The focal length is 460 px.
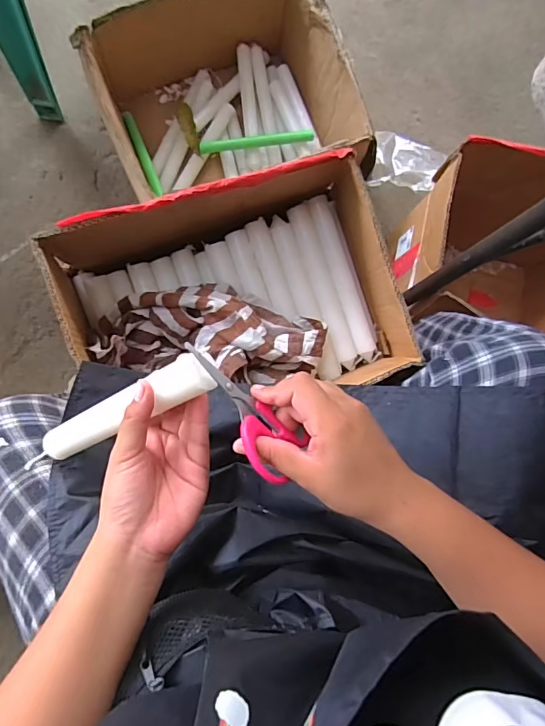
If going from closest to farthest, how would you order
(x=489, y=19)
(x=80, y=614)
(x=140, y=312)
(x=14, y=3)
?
(x=80, y=614) < (x=140, y=312) < (x=14, y=3) < (x=489, y=19)

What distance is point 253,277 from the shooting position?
1.957 ft

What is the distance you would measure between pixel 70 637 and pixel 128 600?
4.0 centimetres

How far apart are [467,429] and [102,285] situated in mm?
455

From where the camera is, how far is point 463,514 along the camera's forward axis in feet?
1.04

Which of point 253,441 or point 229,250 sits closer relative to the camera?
point 253,441

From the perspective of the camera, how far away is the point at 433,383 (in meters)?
0.47

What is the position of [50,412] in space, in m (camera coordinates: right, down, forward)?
(-0.237, 0.053, 0.489)

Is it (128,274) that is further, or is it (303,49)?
(303,49)

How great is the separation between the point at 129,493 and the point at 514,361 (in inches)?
13.76

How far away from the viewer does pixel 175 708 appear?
239 millimetres

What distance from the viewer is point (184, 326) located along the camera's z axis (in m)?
0.55

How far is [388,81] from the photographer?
1.10 meters

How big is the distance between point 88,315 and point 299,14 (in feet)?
2.51

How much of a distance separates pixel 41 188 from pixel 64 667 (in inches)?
38.05

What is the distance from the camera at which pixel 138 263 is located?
1.961 ft

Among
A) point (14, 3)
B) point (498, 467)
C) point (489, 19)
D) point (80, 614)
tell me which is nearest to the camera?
point (80, 614)

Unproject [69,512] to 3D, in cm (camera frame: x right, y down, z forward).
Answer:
(-18.5, 13.6, 41.9)

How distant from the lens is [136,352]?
56.5cm

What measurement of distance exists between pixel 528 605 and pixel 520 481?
0.435ft

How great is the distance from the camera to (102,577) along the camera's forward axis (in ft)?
1.02

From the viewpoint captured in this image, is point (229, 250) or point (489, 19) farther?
point (489, 19)

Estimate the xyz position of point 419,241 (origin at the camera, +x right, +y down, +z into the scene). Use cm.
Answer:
(27.5, -22.6, 85.6)
